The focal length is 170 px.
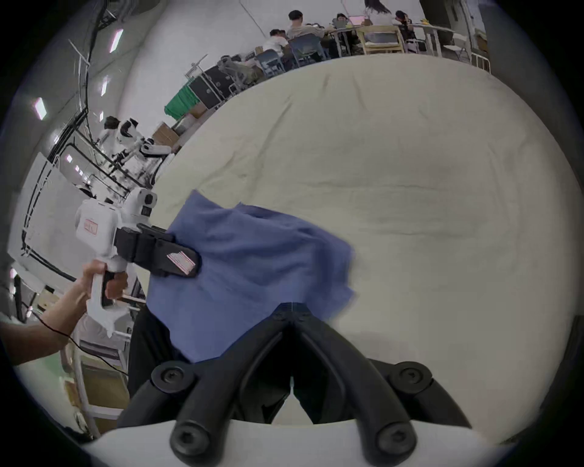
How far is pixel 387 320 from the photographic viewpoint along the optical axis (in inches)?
5.59

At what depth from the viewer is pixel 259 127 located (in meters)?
0.463

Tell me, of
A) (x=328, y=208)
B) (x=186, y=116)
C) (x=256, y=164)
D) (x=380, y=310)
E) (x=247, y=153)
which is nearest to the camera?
(x=380, y=310)

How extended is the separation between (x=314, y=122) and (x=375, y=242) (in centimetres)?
31.4

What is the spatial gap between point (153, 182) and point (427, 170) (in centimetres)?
291.7

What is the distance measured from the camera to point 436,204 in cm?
16.3

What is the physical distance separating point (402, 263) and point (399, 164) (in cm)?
14.7

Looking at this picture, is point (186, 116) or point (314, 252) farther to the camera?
point (186, 116)

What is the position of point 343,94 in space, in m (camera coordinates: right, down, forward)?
(0.146, -0.390, 0.370)

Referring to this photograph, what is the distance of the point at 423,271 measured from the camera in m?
0.144

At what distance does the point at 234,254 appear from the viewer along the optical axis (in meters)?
0.200

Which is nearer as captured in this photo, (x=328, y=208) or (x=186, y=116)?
(x=328, y=208)

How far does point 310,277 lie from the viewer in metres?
0.153

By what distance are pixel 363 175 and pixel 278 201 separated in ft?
0.447

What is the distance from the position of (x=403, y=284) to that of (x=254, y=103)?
899mm

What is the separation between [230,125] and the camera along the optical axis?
634 mm

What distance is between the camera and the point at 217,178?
41.3 cm

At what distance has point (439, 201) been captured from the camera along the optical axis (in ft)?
0.533

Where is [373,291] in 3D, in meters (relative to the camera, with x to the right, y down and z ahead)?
(0.084, 0.060, 0.161)

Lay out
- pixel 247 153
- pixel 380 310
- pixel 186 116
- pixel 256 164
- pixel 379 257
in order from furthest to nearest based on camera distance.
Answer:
pixel 186 116, pixel 247 153, pixel 256 164, pixel 379 257, pixel 380 310

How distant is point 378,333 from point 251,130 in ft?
1.914

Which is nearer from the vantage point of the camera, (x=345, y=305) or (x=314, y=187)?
(x=345, y=305)

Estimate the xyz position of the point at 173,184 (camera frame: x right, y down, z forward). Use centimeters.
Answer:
(-50.3, -20.9, 60.9)
